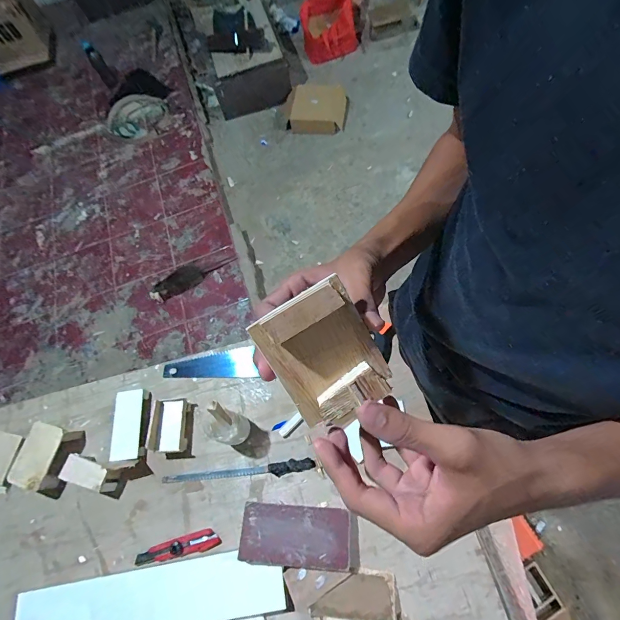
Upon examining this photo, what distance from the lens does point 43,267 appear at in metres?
1.634

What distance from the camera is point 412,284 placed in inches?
18.46

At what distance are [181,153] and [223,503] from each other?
1.778 metres

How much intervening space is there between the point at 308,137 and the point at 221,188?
57.5 centimetres

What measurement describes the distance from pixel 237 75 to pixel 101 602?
217.7cm

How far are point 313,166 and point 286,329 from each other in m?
1.819

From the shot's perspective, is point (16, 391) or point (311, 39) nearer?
point (16, 391)

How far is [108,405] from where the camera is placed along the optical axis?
2.559ft

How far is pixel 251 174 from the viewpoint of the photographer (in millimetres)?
1879

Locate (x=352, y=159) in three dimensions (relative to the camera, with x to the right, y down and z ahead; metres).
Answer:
(0.228, -0.812, 1.847)

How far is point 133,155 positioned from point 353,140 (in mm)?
1194

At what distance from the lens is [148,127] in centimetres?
188.4

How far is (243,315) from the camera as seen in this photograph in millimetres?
1463

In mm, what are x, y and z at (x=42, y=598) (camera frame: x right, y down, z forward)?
(-492, 530, 629)

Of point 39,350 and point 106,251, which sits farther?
point 106,251

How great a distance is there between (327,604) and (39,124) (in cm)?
257.0

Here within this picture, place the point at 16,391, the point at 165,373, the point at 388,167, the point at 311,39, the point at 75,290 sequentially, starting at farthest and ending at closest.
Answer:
the point at 311,39
the point at 388,167
the point at 75,290
the point at 16,391
the point at 165,373

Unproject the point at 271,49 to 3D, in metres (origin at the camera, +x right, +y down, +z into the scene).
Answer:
(-0.209, -1.419, 1.864)

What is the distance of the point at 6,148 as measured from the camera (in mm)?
1932

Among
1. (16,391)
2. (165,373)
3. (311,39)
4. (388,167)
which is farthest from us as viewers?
(311,39)

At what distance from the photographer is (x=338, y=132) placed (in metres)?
1.921

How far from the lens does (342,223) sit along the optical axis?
68.61 inches

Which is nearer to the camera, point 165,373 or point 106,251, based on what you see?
point 165,373
